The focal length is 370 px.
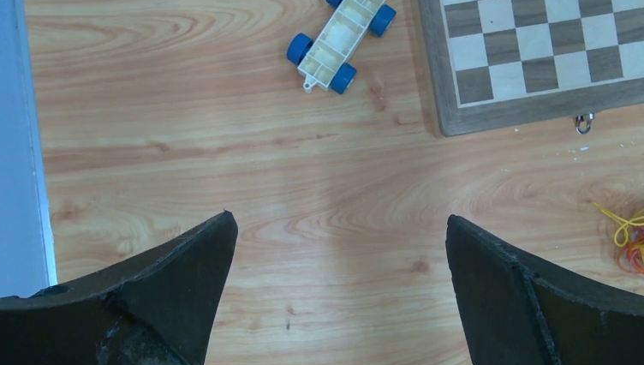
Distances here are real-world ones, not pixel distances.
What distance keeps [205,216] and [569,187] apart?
0.354 metres

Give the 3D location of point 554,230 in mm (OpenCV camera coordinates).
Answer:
(228, 46, 348)

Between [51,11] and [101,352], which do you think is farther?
[51,11]

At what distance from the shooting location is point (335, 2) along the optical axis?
0.331m

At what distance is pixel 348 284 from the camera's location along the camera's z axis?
14.00 inches

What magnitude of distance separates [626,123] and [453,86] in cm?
18.5

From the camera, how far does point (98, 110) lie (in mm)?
360

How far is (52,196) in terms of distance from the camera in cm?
36.4

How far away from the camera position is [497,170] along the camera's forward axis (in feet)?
1.144

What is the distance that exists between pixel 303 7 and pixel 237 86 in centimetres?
9.9

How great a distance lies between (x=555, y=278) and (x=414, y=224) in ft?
0.890

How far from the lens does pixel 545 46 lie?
0.321 m

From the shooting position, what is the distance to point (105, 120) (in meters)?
0.360

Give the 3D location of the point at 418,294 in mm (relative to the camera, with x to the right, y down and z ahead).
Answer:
(93, 108, 353)

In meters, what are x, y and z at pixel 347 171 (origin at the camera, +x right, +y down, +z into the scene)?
(0.025, -0.010, 0.354)

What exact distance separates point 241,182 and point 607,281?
37.1 cm

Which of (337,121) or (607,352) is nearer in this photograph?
(607,352)

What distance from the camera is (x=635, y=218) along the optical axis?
1.117ft

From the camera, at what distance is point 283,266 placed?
1.172 ft

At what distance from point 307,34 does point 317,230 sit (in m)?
0.187

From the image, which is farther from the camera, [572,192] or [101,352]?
[572,192]
